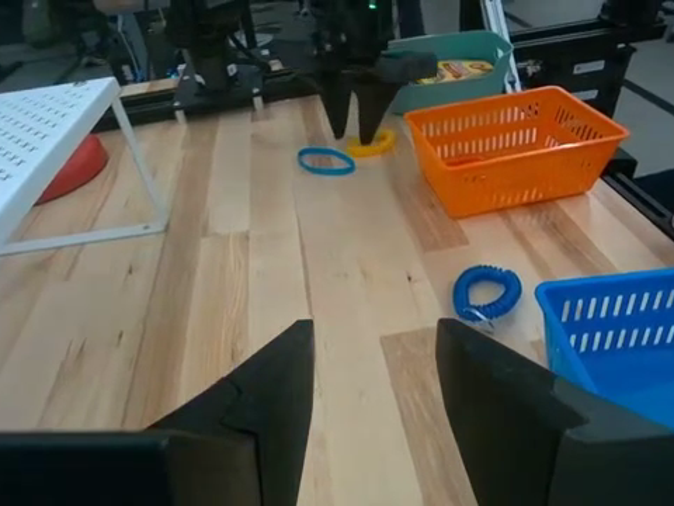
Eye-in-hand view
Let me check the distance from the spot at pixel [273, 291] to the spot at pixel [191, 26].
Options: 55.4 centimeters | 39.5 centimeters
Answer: 39.5 centimeters
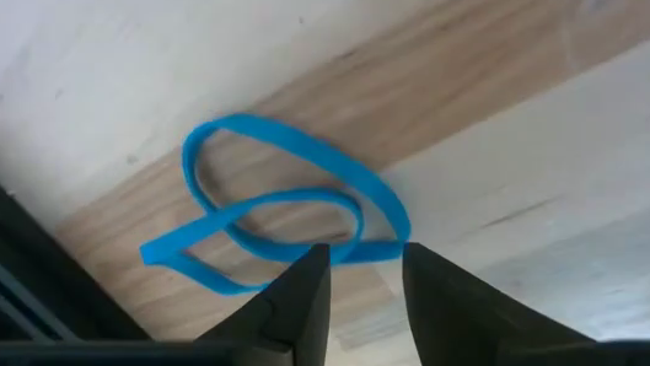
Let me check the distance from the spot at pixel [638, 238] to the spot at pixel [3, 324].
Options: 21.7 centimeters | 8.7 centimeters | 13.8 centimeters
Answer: 21.7 centimeters
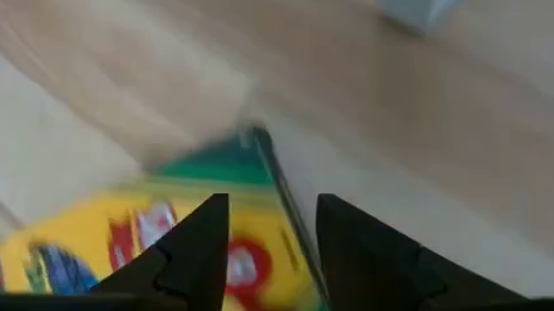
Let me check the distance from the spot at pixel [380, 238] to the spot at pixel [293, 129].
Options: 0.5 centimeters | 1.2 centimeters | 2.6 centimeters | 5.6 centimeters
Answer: 5.6 centimeters
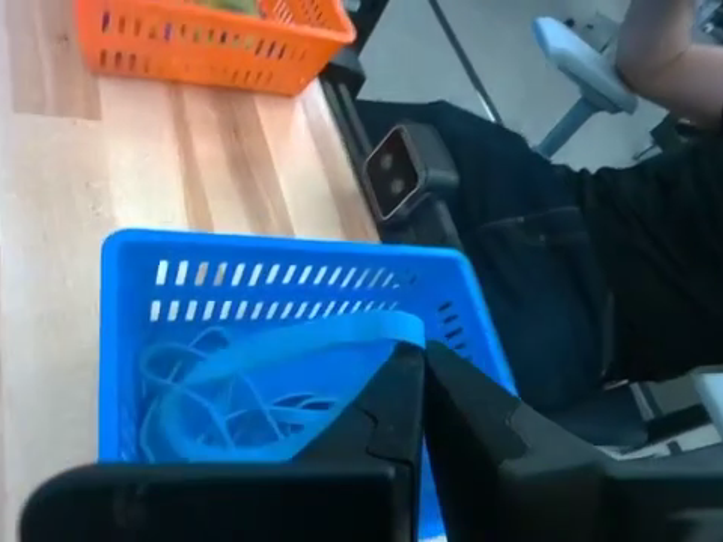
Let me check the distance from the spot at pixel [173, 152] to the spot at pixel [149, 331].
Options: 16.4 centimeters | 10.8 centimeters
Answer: 10.8 centimeters
